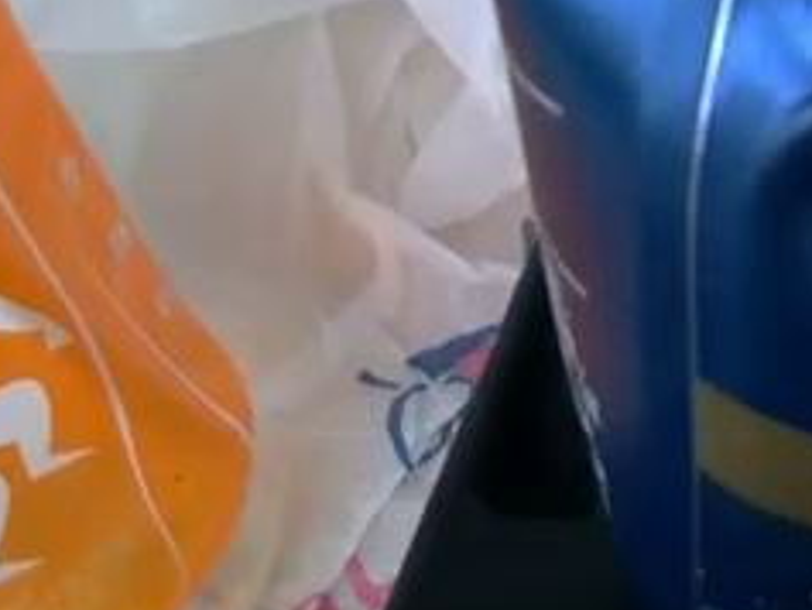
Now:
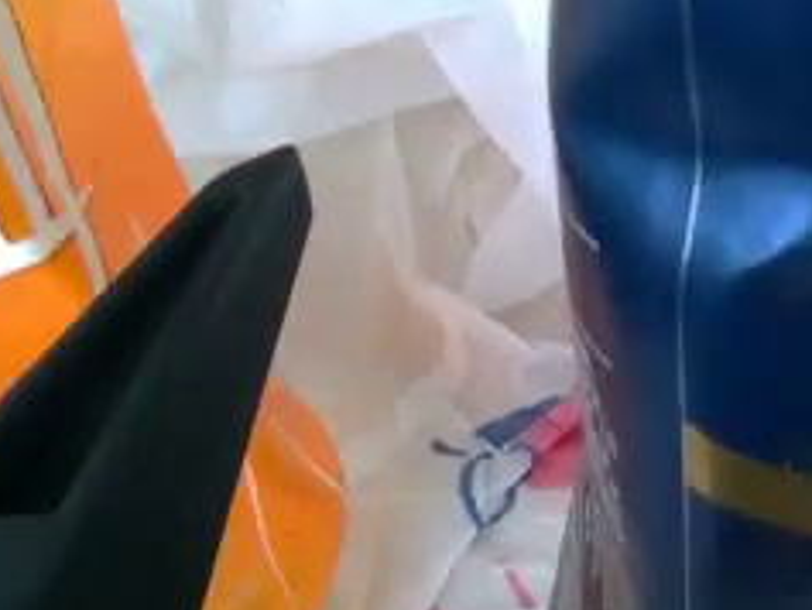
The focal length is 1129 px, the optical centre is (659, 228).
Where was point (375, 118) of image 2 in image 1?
[303, 13]
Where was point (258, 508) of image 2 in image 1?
[133, 453]
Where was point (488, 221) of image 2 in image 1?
[428, 127]
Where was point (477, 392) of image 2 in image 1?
[412, 317]
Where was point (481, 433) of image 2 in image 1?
[414, 363]
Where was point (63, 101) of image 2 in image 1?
out of view
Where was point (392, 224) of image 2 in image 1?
[319, 129]
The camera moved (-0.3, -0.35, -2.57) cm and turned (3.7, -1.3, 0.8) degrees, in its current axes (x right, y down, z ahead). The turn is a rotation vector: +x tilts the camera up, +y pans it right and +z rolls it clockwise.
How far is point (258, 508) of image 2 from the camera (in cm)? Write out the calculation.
In image 1: (133, 453)
Lens distortion: small
With the camera's turn undone = (133, 453) rotated by (-3.7, 1.3, -0.8) degrees = (160, 534)
Disparity in x = 160 - 258 = -98 px
Pixels from centre = 160 - 659 = -499 px
Depth = (focal length · move right - pixels from centre · move ahead) / disparity = (1129 · (-0.3) - (-499) · (-2.57)) / (-98) = (-338.7 - 1282.43) / (-98) = -1621.13 / (-98) = 16.5 cm
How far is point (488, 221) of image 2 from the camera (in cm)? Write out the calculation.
In image 1: (428, 127)
Lens distortion: small
With the camera's turn undone = (428, 127) rotated by (-3.7, 1.3, -0.8) degrees = (454, 203)
Disparity in x = 454 - 488 = -34 px
Pixels from centre = 454 - 659 = -205 px
Depth = (focal length · move right - pixels from centre · move ahead) / disparity = (1129 · (-0.3) - (-205) · (-2.57)) / (-34) = (-338.7 - 526.85) / (-34) = -865.55 / (-34) = 25.5 cm
